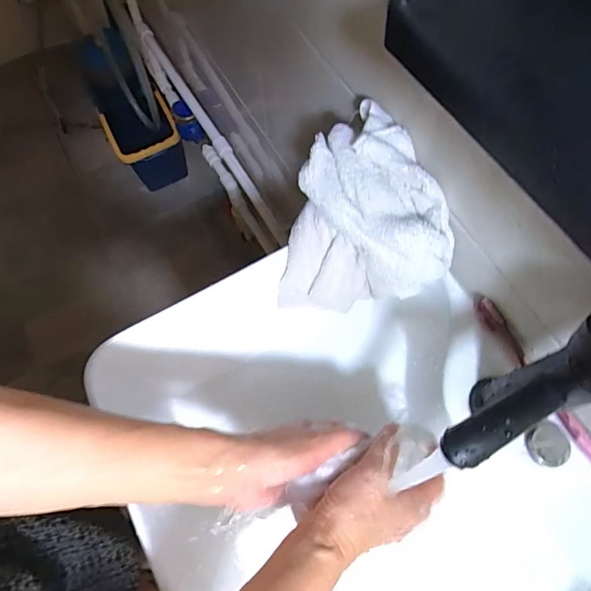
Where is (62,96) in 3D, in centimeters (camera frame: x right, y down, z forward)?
(-81.0, -69.0, 158.8)

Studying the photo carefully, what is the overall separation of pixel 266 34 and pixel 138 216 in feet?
2.359

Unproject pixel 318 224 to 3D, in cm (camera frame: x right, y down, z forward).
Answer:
(2.4, -7.3, 47.3)

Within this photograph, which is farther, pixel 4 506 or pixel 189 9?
pixel 189 9

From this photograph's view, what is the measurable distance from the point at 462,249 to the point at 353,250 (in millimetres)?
107

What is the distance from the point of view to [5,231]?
160.1 cm

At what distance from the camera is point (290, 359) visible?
0.551 m

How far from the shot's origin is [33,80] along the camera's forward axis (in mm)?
1600

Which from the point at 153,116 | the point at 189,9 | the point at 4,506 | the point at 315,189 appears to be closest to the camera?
the point at 4,506

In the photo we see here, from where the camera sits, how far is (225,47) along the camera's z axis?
4.414ft

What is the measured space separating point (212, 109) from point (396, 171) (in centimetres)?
99.6

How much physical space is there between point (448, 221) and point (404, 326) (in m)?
0.155

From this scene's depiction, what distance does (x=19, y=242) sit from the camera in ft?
5.264

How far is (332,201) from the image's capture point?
43.0 cm

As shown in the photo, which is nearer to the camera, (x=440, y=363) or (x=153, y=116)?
(x=440, y=363)

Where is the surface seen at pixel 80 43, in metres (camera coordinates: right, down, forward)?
(-0.710, -0.831, 1.511)

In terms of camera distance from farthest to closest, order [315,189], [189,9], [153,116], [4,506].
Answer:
[153,116] > [189,9] > [315,189] > [4,506]

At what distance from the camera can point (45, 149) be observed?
1.610 meters

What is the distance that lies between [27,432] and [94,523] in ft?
1.618

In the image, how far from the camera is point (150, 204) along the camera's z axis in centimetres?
157.5

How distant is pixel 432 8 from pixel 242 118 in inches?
41.66

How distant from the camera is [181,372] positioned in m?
0.529
